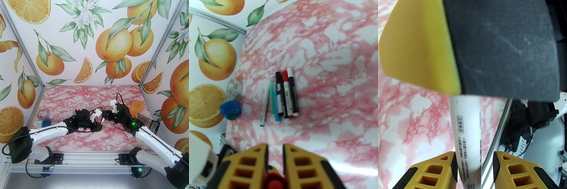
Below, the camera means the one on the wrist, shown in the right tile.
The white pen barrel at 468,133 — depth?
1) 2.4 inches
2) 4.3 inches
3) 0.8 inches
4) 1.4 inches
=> 1)
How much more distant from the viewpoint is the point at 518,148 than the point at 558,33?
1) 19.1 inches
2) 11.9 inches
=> 2)
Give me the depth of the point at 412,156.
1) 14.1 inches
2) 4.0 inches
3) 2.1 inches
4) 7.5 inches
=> 4)
